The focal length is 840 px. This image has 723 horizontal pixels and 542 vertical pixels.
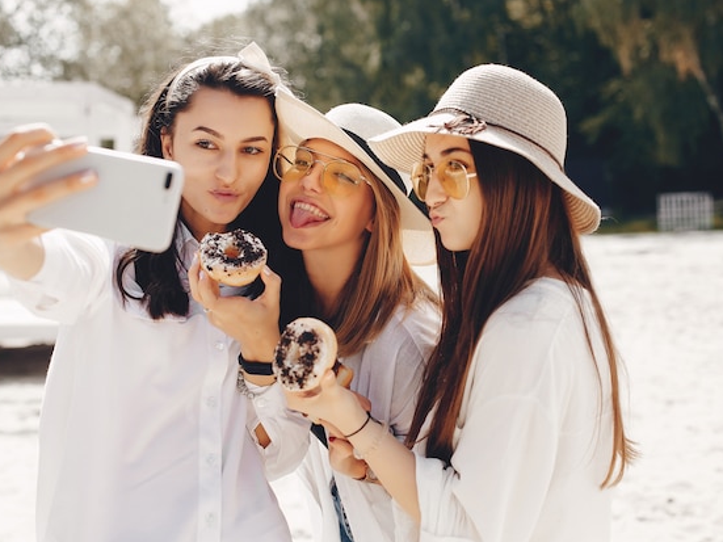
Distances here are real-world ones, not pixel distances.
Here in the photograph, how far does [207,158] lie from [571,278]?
1.07 m

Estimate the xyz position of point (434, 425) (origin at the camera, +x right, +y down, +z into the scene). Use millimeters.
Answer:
(204, 429, 2339)

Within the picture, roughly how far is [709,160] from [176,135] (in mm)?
36203

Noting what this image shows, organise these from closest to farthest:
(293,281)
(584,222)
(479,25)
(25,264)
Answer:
(25,264) → (584,222) → (293,281) → (479,25)

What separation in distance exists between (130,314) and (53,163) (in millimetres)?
811

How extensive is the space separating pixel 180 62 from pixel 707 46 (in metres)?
30.6

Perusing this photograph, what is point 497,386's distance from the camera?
2.11 m

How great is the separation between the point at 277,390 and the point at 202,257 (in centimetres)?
41

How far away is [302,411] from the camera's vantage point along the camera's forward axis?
2213mm

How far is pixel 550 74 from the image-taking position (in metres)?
38.9

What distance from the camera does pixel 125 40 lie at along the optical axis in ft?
117

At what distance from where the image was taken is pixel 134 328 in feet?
7.29

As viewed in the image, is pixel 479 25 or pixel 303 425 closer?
pixel 303 425

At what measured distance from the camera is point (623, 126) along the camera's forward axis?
118 ft

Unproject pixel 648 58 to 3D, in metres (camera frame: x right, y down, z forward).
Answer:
(11.02, -8.15, 32.26)

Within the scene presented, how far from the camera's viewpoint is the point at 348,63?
41.2 meters

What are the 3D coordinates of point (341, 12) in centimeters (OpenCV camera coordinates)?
(-92, -1208, 3948)

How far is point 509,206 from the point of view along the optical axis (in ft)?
7.65

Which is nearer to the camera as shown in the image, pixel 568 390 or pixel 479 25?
pixel 568 390

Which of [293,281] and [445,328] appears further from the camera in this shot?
[293,281]

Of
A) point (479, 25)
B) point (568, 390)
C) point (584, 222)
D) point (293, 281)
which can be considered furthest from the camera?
point (479, 25)

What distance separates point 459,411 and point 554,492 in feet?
1.06

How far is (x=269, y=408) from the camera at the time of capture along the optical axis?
234 cm
